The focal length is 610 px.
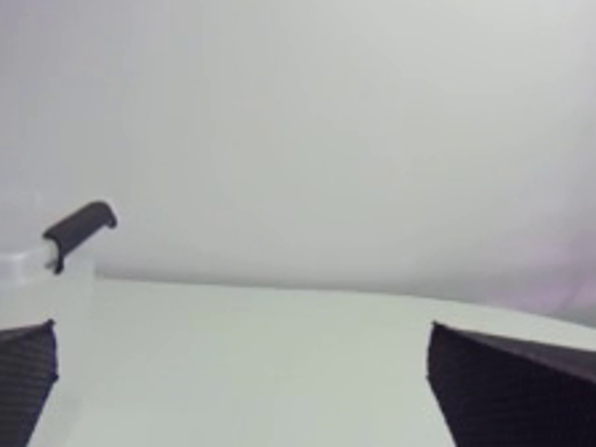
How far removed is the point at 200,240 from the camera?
810mm

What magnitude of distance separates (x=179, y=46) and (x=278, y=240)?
0.29 metres

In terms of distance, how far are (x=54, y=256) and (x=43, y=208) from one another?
0.15 meters

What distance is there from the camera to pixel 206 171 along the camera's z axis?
30.96 inches

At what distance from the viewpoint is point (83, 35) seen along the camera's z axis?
72.8 centimetres

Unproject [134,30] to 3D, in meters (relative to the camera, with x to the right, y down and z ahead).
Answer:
(-0.209, -0.248, 0.732)

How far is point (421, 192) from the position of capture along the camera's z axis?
81.7 cm

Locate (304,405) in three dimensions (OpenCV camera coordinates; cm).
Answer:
(0.7, 16.1, 51.9)

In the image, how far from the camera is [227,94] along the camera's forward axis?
2.504 ft

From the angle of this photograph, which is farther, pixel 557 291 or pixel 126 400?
pixel 557 291

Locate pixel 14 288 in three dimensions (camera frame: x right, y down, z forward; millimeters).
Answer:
(-149, 36, 296)

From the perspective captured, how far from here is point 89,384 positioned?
20.14 inches

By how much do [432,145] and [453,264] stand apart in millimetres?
176

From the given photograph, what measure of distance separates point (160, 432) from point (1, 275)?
22.3cm

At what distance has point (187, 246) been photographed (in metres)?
0.81

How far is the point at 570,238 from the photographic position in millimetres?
850

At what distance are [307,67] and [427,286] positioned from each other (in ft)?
1.14

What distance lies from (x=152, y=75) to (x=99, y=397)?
0.43m

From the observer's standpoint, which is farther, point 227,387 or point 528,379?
point 227,387

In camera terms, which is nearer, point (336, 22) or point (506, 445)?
point (506, 445)

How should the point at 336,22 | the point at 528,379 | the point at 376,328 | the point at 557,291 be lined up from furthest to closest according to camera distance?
the point at 557,291 → the point at 336,22 → the point at 376,328 → the point at 528,379

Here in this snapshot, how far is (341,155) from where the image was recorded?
0.80 metres

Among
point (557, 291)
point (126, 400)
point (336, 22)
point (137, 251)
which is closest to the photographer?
point (126, 400)
